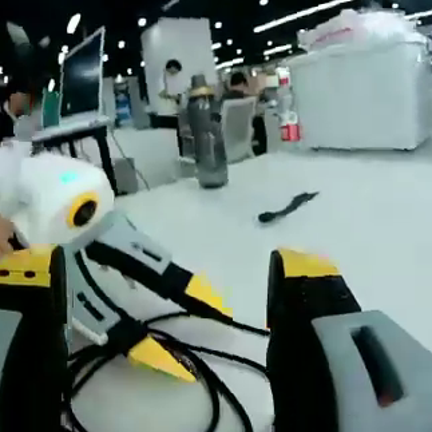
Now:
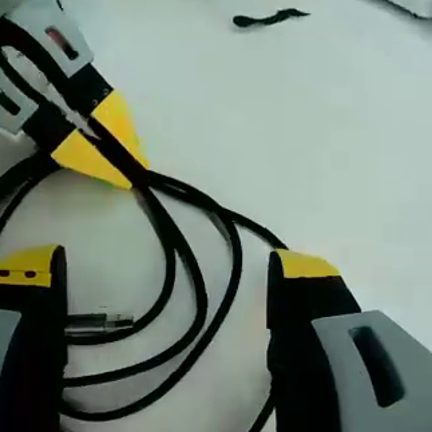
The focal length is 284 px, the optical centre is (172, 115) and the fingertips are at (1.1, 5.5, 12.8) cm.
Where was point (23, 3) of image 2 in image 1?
[110, 228]
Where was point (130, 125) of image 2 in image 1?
[215, 294]
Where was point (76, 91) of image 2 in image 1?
[167, 282]
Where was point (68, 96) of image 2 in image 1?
[159, 288]
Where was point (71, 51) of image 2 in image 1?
[155, 256]
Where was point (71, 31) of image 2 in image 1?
[149, 243]
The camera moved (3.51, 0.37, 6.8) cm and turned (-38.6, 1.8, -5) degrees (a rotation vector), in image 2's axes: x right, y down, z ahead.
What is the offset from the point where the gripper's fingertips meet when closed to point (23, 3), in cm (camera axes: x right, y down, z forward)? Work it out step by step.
In image 1: (110, 228)
Lens distortion: too large to triangulate
Depth by eye ≈ 13.4 cm
Right of the camera ≈ -8.3 cm
Down from the camera ≈ -6.3 cm
Offset = (right, down, depth) - fingertips = (-8.3, -6.3, 13.4) - (1.1, 5.5, 12.8) = (-9.4, -11.8, 0.6) cm
If I closed now, would that point be between the fingertips? no
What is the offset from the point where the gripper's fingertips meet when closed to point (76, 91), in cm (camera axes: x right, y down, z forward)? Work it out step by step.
In image 1: (167, 282)
Lens distortion: noticeable, but triangulation still works here
Without the rotation = (167, 282) rotated by (38.6, -1.8, 5) degrees = (154, 73)
Disparity in x = 154 - 76 = 78 px
Pixels from centre = 154 - 172 = -18 px
Depth = (focal length * move right - pixels from centre * move ahead) / disparity = (284 * 3.51 - (-18) * 6.8) / 78 = (996.84 - (-122.4)) / 78 = 1119.24 / 78 = 14.3 cm
Right of the camera ≈ -5.1 cm
Down from the camera ≈ -1.3 cm
Offset = (right, down, depth) - fingertips = (-5.1, -1.3, 14.3) - (1.1, 5.5, 12.8) = (-6.2, -6.8, 1.5) cm
If I closed now, would that point be between the fingertips? no
